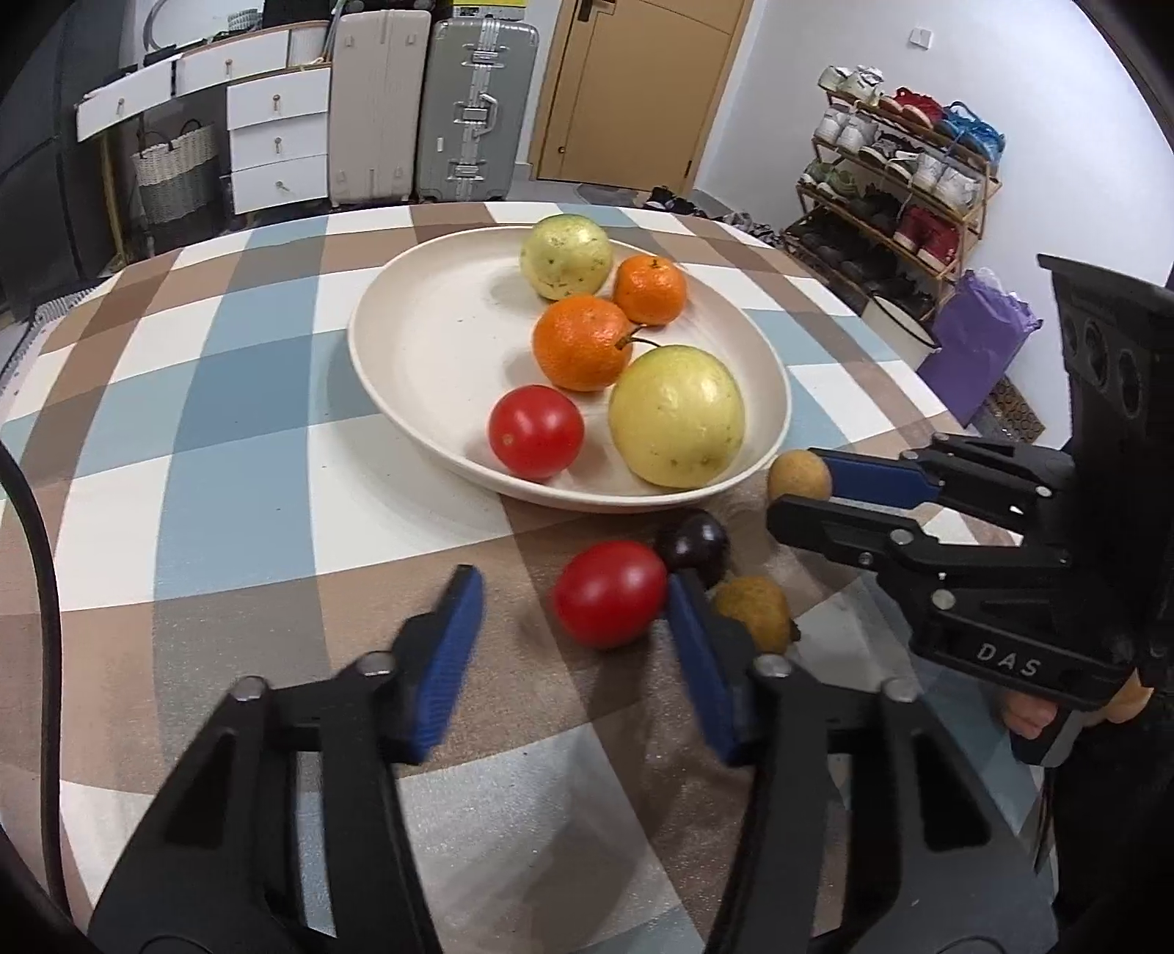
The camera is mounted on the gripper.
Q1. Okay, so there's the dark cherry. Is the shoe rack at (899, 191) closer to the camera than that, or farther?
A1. farther

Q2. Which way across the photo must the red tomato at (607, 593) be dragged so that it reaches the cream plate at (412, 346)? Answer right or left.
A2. left

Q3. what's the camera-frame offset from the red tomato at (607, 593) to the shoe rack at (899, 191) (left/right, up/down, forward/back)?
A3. 109.6 centimeters to the right / 94.3 centimeters up / 91.2 centimeters forward

